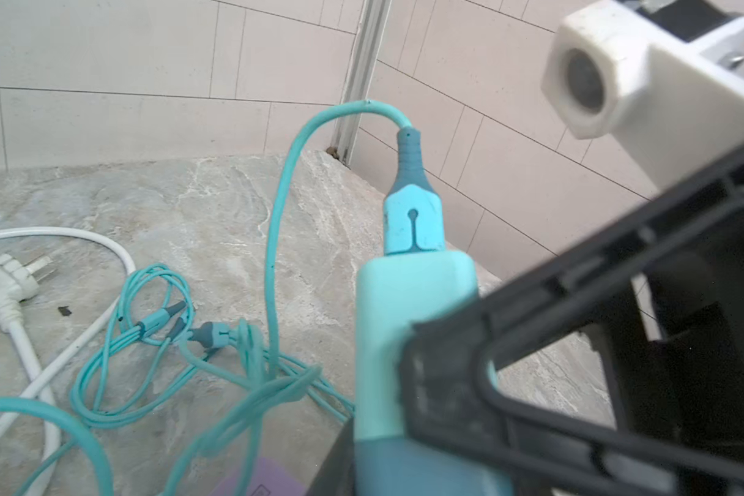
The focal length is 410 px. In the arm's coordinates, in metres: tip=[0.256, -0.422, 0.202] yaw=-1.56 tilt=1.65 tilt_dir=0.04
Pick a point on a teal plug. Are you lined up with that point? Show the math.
Teal plug: at (423, 493)
Where the gripper would land if it went straight down: (418, 438)
Error right in the image ≈ -0.003 m
Error up in the image ≈ -0.021 m
Image right, in the arm's axes = (cos(yaw), sin(yaw)) = (cos(-1.56), sin(-1.56)) = (0.011, -1.000)
Image up, in the arm's axes = (-sin(yaw), cos(yaw)) = (1.000, 0.011)
Move = error right · image right + error up · image up = -0.003 · (0.011, -1.000) + (-0.021) · (1.000, 0.011) = (-0.021, 0.003) m
New position = tip + move = (0.256, -0.422) + (-0.021, 0.003) = (0.235, -0.419) m
Distance to move = √((-0.021)² + 0.003²) = 0.021 m
Lined up (within 0.02 m)? 0.021 ≥ 0.02, so no
